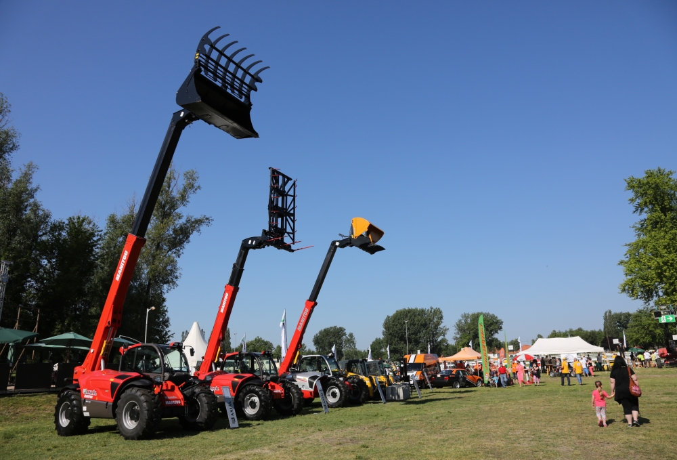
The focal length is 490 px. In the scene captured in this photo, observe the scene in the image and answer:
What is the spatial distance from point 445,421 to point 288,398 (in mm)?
5263

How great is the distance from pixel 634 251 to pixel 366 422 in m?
35.4

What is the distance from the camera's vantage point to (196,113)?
12.1 m

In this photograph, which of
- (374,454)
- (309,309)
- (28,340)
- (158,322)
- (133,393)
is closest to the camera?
(374,454)

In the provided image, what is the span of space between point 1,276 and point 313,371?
16.2 m

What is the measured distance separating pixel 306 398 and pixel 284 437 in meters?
7.07

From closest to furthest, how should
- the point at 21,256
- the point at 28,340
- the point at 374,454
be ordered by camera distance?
the point at 374,454
the point at 28,340
the point at 21,256

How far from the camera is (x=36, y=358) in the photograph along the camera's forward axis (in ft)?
133

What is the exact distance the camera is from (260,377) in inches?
596

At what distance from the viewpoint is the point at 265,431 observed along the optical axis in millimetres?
11727

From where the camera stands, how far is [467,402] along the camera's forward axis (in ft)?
61.0

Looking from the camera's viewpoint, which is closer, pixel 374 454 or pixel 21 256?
pixel 374 454

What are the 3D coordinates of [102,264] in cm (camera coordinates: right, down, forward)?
(-1812, 265, 3728)

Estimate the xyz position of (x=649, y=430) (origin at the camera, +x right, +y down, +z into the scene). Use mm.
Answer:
(6423, 4138, 10023)

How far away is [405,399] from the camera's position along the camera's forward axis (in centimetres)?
1955

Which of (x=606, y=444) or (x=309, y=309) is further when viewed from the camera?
(x=309, y=309)

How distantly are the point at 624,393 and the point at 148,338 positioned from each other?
36.1 meters

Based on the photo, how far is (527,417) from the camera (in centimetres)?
1307

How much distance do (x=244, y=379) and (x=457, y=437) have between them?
672 cm

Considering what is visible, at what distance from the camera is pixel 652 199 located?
39.8 meters

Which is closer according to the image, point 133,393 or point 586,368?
point 133,393

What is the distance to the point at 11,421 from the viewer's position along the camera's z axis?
16.0 meters

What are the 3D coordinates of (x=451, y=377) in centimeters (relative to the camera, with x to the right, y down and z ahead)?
(731, 947, 3130)
